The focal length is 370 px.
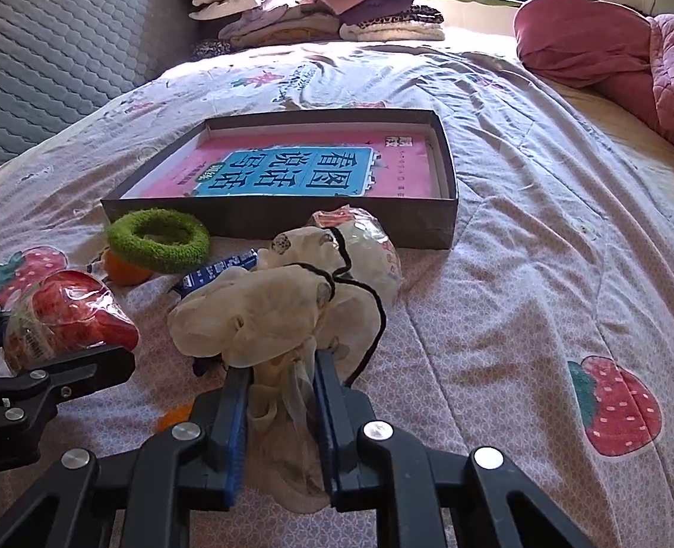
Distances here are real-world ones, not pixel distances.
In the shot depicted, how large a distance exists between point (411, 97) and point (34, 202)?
57.5cm

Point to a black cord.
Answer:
[382, 315]

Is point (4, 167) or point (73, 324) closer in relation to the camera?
point (73, 324)

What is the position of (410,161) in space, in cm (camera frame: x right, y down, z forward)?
(7.4, -10.9, 34.2)

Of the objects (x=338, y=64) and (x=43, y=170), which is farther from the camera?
(x=338, y=64)

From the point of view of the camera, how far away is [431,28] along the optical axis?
3.465ft

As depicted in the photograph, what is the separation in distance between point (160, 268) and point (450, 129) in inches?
14.76

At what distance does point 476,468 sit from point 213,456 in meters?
0.056

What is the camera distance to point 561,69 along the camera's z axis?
0.623 m

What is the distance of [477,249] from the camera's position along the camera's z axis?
239 millimetres

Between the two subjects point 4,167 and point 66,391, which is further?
point 4,167

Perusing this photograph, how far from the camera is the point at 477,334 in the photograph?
18.6cm

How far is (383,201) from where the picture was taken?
23.3 centimetres

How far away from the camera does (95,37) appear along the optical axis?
743 millimetres

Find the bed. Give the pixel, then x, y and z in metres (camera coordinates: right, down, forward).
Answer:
(525, 268), at (0.129, -0.003, 0.225)

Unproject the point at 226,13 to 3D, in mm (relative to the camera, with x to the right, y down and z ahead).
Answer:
(-379, -987, 1073)

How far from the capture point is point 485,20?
2.117 metres

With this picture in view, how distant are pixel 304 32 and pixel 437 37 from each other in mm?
490

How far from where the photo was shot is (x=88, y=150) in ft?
1.596
